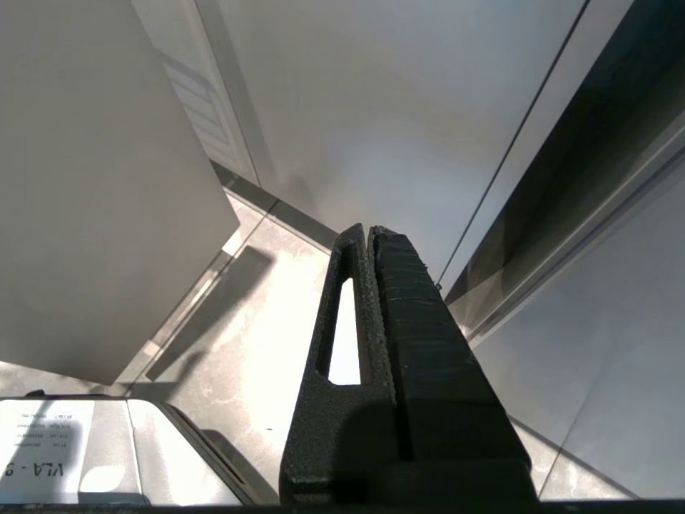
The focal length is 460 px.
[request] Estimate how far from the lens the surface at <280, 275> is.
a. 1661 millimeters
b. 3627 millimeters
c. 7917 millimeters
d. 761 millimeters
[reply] d
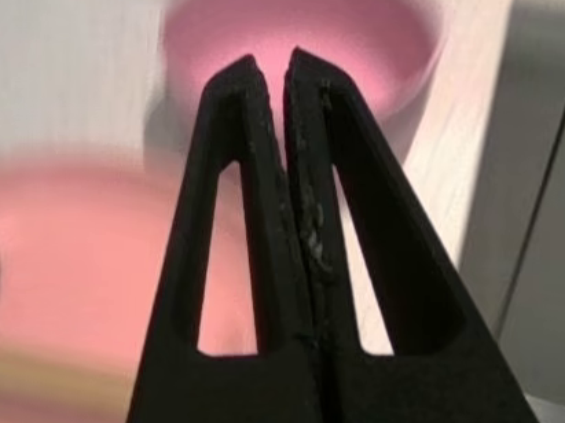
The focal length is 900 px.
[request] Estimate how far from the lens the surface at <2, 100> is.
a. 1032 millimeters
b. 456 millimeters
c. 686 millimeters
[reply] b
